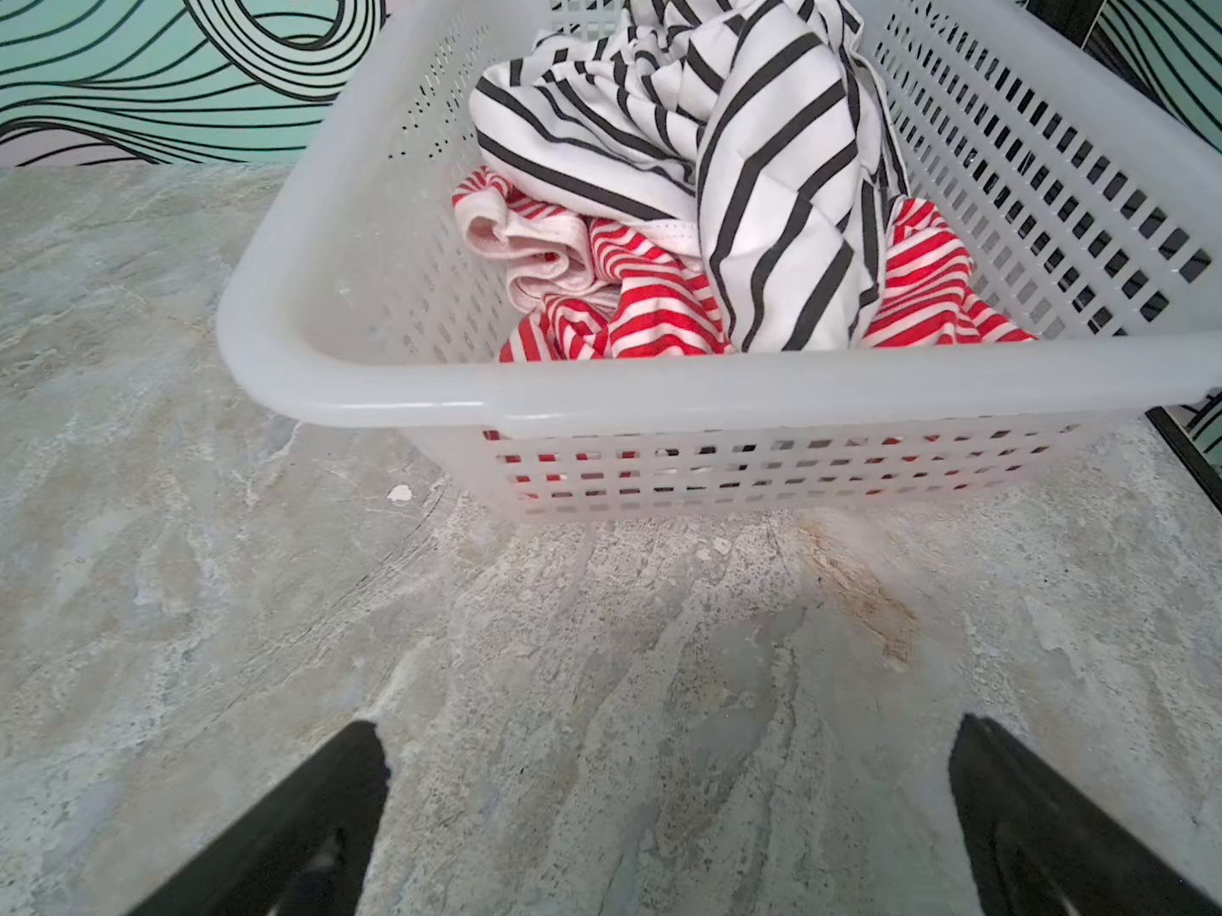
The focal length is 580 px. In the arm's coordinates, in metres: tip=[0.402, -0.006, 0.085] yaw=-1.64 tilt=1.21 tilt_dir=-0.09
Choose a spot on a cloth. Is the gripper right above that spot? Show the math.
Cloth: at (763, 185)
Where the gripper would land: (635, 847)
Error right in the picture ~ 0.035 m
Error up in the picture ~ 0.158 m
Picture right, in the arm's axes = (cos(yaw), sin(yaw)) = (cos(-1.64), sin(-1.64)) = (-0.069, -0.998)
Picture up, in the arm's axes = (-sin(yaw), cos(yaw)) = (0.998, -0.069)
Move = error right * picture right + error up * picture up = 0.035 * (-0.069, -0.998) + 0.158 * (0.998, -0.069) = (0.155, -0.046) m
Goal = tip + move = (0.402, -0.006) + (0.155, -0.046) = (0.557, -0.052) m
Distance to move = sqrt(0.155**2 + (-0.046)**2) = 0.162 m
Lined up (within 0.02 m)? 0.162 >= 0.02, so no
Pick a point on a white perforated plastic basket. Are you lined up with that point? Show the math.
White perforated plastic basket: at (1181, 289)
Where the gripper would land: (635, 847)
Error right in the picture ~ 0.154 m
Error up in the picture ~ 0.117 m
Picture right, in the arm's axes = (cos(yaw), sin(yaw)) = (cos(-1.64), sin(-1.64)) = (-0.069, -0.998)
Picture up, in the arm's axes = (-sin(yaw), cos(yaw)) = (0.998, -0.069)
Move = error right * picture right + error up * picture up = 0.154 * (-0.069, -0.998) + 0.117 * (0.998, -0.069) = (0.106, -0.162) m
Goal = tip + move = (0.402, -0.006) + (0.106, -0.162) = (0.508, -0.168) m
Distance to move = sqrt(0.106**2 + (-0.162)**2) = 0.194 m
Lined up (within 0.02 m)? 0.194 >= 0.02, so no
